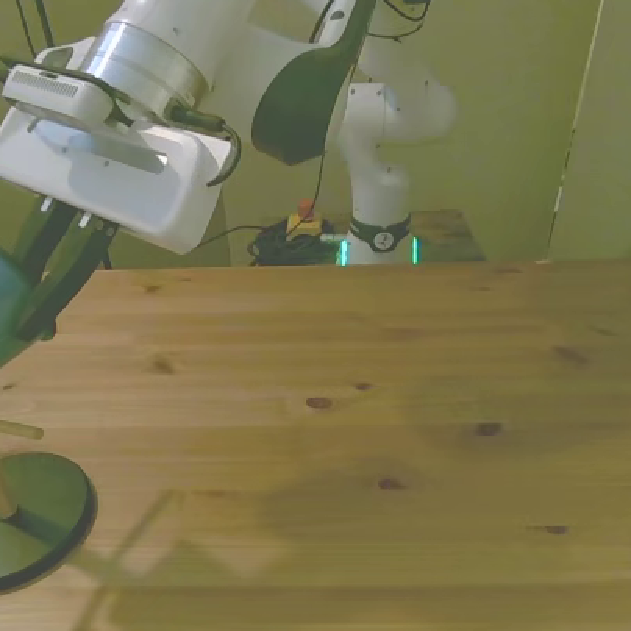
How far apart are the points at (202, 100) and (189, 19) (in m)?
0.055
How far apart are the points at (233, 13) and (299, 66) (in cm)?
7.3
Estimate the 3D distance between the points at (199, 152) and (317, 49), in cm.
18.6
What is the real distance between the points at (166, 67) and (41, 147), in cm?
11.3
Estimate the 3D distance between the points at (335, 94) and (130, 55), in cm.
17.2
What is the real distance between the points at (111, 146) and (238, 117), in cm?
12.8
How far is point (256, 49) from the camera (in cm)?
49.8
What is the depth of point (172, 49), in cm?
41.7
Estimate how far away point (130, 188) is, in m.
0.407
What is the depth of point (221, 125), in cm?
41.0
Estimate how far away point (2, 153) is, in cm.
46.4
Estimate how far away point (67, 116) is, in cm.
44.9
